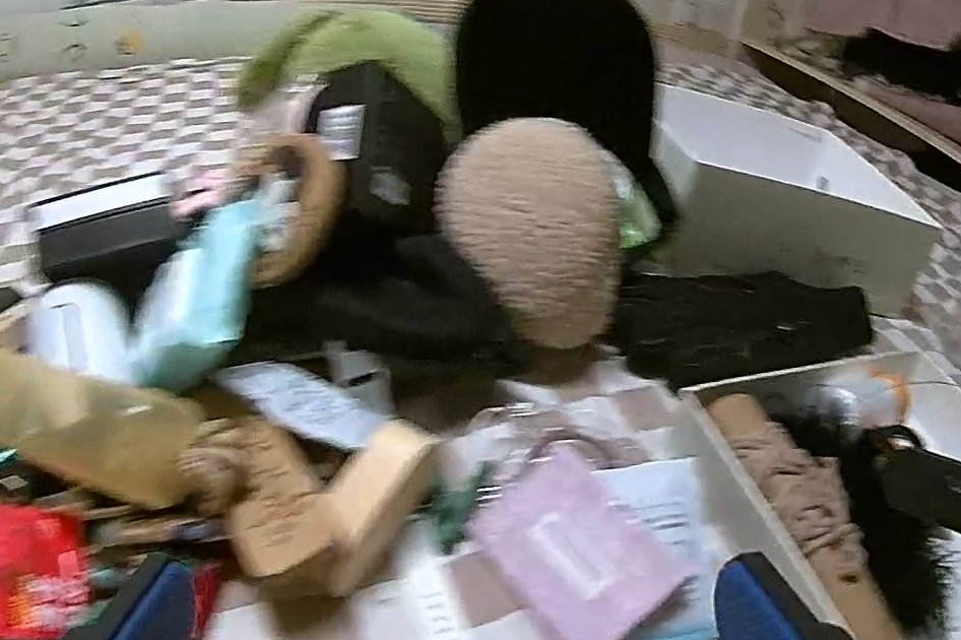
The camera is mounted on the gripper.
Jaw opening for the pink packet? 6.6 cm
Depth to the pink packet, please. 27.9 cm
